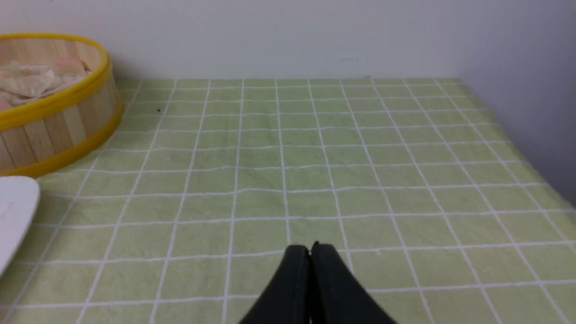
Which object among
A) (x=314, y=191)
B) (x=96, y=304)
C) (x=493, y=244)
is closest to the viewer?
(x=96, y=304)

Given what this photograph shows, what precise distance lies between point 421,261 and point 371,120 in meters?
0.229

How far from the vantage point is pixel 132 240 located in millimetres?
329

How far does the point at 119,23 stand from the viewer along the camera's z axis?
54.1 cm

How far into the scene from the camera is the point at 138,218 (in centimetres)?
35.1

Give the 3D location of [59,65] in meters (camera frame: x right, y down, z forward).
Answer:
(-0.301, -0.131, 0.519)

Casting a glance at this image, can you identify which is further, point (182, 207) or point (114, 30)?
point (114, 30)

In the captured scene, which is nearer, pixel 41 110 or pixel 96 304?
pixel 96 304

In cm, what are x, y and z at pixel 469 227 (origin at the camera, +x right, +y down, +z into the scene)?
(14.8, 5.0, 35.2)

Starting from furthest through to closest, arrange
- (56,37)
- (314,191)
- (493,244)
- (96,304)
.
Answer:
1. (56,37)
2. (314,191)
3. (493,244)
4. (96,304)

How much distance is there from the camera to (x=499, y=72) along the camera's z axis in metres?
0.607

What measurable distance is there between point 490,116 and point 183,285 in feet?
1.395

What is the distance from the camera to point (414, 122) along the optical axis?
503 millimetres

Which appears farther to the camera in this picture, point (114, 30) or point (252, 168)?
point (114, 30)

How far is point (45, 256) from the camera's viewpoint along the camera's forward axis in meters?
0.313

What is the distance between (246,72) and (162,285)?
373 mm

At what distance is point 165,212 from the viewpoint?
35.8 cm

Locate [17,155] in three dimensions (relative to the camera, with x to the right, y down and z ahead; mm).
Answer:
(-257, -12, 376)

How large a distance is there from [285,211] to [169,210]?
0.334 ft

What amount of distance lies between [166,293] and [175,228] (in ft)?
0.216

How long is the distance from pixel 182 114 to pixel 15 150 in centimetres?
18.5

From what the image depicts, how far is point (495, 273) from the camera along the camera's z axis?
12.26 inches

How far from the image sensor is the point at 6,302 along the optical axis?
0.910 feet
